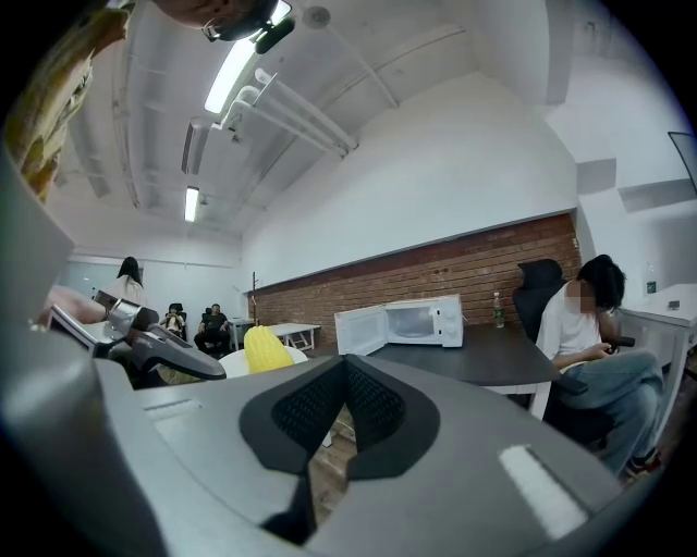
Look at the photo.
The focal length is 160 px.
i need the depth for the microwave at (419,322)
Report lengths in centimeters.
About 92.5cm
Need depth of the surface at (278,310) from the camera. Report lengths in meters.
About 2.836m
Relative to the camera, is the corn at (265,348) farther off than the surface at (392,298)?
No
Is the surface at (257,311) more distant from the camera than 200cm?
Yes
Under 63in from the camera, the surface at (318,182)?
No
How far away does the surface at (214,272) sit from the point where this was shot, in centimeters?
About 352.9cm
